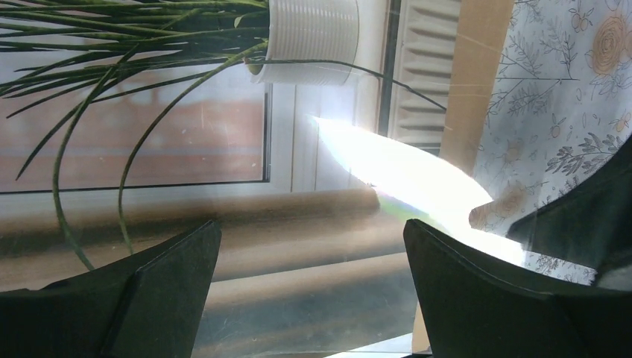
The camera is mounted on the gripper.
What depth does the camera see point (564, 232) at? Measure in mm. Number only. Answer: 181
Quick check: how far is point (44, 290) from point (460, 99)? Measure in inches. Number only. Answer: 8.1
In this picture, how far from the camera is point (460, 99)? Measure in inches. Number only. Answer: 7.6
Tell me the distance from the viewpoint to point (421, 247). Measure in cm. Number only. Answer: 12.7
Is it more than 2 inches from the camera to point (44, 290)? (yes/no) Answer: yes
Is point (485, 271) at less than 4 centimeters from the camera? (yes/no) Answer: no
